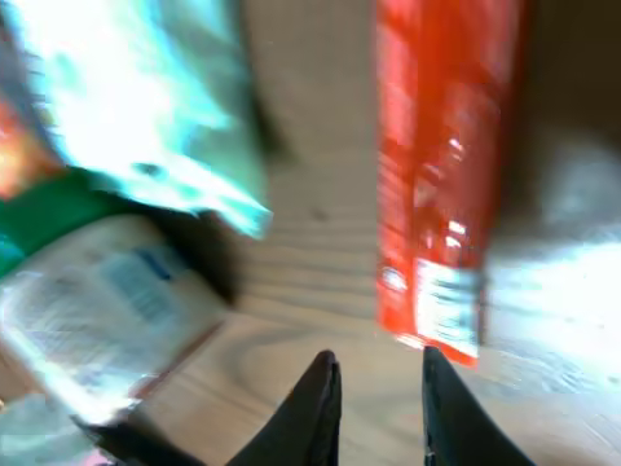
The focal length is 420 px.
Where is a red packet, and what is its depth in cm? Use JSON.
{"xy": [449, 39], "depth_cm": 8.3}
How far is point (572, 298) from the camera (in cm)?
10.2
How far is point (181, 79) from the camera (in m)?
0.10
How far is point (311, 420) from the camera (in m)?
0.07
